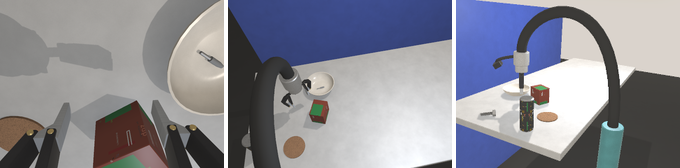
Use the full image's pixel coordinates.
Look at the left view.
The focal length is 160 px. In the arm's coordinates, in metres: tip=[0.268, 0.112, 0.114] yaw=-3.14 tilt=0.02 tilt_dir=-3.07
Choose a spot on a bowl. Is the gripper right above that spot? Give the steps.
Bowl: pixel (195, 69)
Where the gripper would land: (109, 74)
Error right in the picture ≈ 0.116 m
Error up in the picture ≈ 0.006 m
Picture right, in the arm's axes = (cos(yaw), sin(yaw)) = (cos(-3.14), sin(-3.14)) = (-1.000, -0.002)
Picture up, in the arm's axes = (-sin(yaw), cos(yaw)) = (0.002, -1.000)
Move = error right × picture right + error up × picture up = 0.116 × (-1.000, -0.002) + 0.006 × (0.002, -1.000) = (-0.116, -0.006) m
Goal = tip + move = (0.268, 0.112) + (-0.116, -0.006) = (0.152, 0.106) m
Distance to move = √((-0.116)² + (-0.006)²) = 0.116 m
Lined up (within 0.02 m)? 0.116 ≥ 0.02, so no
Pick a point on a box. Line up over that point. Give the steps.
Box: pixel (127, 140)
Where the gripper would land: (109, 74)
Error right in the picture ≈ 0.020 m
Error up in the picture ≈ -0.058 m
Picture right, in the arm's axes = (cos(yaw), sin(yaw)) = (cos(-3.14), sin(-3.14)) = (-1.000, -0.002)
Picture up, in the arm's axes = (-sin(yaw), cos(yaw)) = (0.002, -1.000)
Move = error right × picture right + error up × picture up = 0.020 × (-1.000, -0.002) + (-0.058) × (0.002, -1.000) = (-0.020, 0.058) m
Goal = tip + move = (0.268, 0.112) + (-0.020, 0.058) = (0.248, 0.170) m
Distance to move = √((-0.020)² + 0.058²) = 0.061 m
Lined up before moving (within 0.02 m)? 0.061 ≥ 0.02, so no
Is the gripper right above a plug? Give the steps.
Plug: pixel (212, 60)
Where the gripper would land: (109, 74)
Error right in the picture ≈ 0.130 m
Error up in the picture ≈ 0.021 m
Picture right, in the arm's axes = (cos(yaw), sin(yaw)) = (cos(-3.14), sin(-3.14)) = (-1.000, -0.002)
Picture up, in the arm's axes = (-sin(yaw), cos(yaw)) = (0.002, -1.000)
Move = error right × picture right + error up × picture up = 0.130 × (-1.000, -0.002) + 0.021 × (0.002, -1.000) = (-0.130, -0.021) m
Goal = tip + move = (0.268, 0.112) + (-0.130, -0.021) = (0.138, 0.091) m
Distance to move = √((-0.130)² + (-0.021)²) = 0.132 m
Lined up (within 0.02 m)? 0.132 ≥ 0.02, so no
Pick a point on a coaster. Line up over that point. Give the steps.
Coaster: pixel (15, 129)
Where the gripper would land: (109, 74)
Error right in the picture ≈ -0.155 m
Error up in the picture ≈ -0.093 m
Picture right, in the arm's axes = (cos(yaw), sin(yaw)) = (cos(-3.14), sin(-3.14)) = (-1.000, -0.002)
Picture up, in the arm's axes = (-sin(yaw), cos(yaw)) = (0.002, -1.000)
Move = error right × picture right + error up × picture up = -0.155 × (-1.000, -0.002) + (-0.093) × (0.002, -1.000) = (0.155, 0.093) m
Goal = tip + move = (0.268, 0.112) + (0.155, 0.093) = (0.423, 0.205) m
Distance to move = √(0.155² + 0.093²) = 0.181 m
Lined up before moving (within 0.02 m)? 0.181 ≥ 0.02, so no
